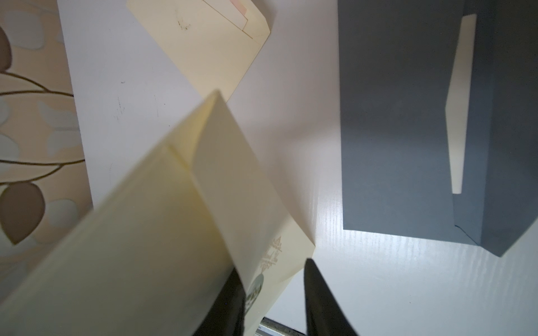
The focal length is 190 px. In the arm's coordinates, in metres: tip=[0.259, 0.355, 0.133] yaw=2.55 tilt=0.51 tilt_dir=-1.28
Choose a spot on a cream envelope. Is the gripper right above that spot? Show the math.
Cream envelope: at (211, 35)
Spot straight below the gripper: (319, 196)
Offset right in the picture ≈ -0.138 m
Offset up in the picture ≈ 0.177 m
Picture right, in the arm's axes = (cos(yaw), sin(yaw)) = (cos(2.55), sin(2.55)) = (-0.830, 0.558)
Picture up, in the arm's axes = (-sin(yaw), cos(yaw)) = (-0.558, -0.830)
Move = offset right * picture right + offset up * picture up = -0.138 * (-0.830, 0.558) + 0.177 * (-0.558, -0.830) = (0.016, -0.224) m
Goal = tip + move = (0.259, 0.355) + (0.016, -0.224) = (0.275, 0.131) m
Distance to move = sqrt(0.016^2 + (-0.224)^2) = 0.225 m
Lined up (within 0.02 m)? 0.225 >= 0.02, so no
